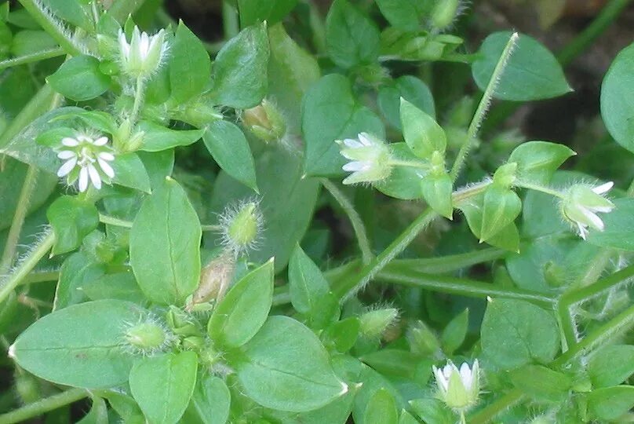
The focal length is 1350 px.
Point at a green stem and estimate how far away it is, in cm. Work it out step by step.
Location: (460, 286)
Edges: (378, 273), (554, 301)
Apparent size = sqrt((554 - 378)**2 + (301 - 273)**2) = 178 px
Real size ~ 2.5 cm
Depth = focal length * real size / apparent size = 1350 * 2.5 / 178 = 19.0 cm
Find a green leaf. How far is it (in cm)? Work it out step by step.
Location: (80, 344)
Edges: (14, 358), (147, 312)
Apparent size = sqrt((147 - 14)**2 + (358 - 312)**2) = 141 px
Real size ~ 1.6 cm
Depth = focal length * real size / apparent size = 1350 * 1.6 / 141 = 15.3 cm
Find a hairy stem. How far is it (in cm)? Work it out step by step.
Location: (483, 106)
Edges: (452, 180), (515, 34)
Apparent size = sqrt((515 - 452)**2 + (180 - 34)**2) = 159 px
Real size ~ 1.9 cm
Depth = focal length * real size / apparent size = 1350 * 1.9 / 159 = 16.1 cm
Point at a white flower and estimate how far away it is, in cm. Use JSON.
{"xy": [85, 161], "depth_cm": 15.9}
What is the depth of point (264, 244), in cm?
19.7
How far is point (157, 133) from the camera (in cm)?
16.2
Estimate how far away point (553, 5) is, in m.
0.249
